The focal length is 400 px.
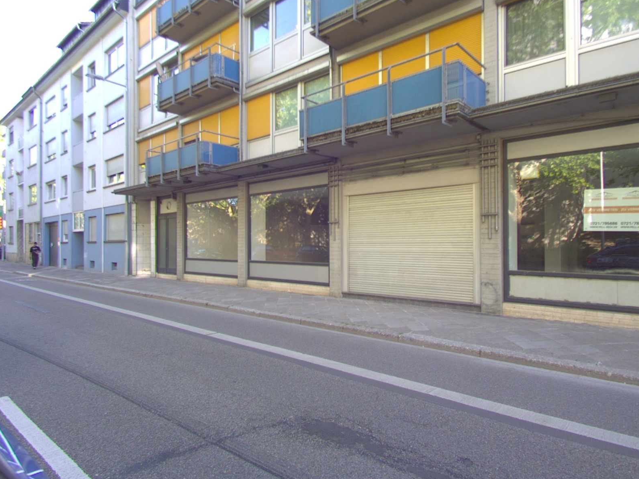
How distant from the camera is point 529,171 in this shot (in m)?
7.81

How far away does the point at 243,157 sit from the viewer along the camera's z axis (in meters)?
13.2

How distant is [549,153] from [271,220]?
13.6 metres

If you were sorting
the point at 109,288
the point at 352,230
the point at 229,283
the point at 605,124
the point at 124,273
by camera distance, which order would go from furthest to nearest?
the point at 124,273, the point at 109,288, the point at 229,283, the point at 352,230, the point at 605,124

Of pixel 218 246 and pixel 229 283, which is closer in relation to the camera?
pixel 229 283

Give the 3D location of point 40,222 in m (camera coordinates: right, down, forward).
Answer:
(-20.11, -1.18, 29.15)

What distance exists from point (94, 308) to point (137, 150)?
10520mm

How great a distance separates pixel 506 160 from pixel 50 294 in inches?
557

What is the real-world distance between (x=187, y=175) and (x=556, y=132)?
1031cm

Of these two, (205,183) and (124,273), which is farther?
(124,273)

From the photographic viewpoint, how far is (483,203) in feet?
26.3

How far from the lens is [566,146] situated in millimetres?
7105

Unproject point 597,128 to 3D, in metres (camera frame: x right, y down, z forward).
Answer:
(4.73, -1.83, 6.81)

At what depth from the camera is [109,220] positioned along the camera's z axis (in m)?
20.9

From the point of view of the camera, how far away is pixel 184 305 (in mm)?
11015

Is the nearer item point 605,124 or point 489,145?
point 605,124

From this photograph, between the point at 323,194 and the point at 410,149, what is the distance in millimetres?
4184

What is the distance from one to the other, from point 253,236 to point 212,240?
413cm

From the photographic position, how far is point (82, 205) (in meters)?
23.4

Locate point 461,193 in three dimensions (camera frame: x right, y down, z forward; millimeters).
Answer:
(2986, -942, 8412)

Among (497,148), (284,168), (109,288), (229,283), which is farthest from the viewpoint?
(109,288)

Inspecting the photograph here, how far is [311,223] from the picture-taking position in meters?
21.3

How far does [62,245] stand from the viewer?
2564 cm
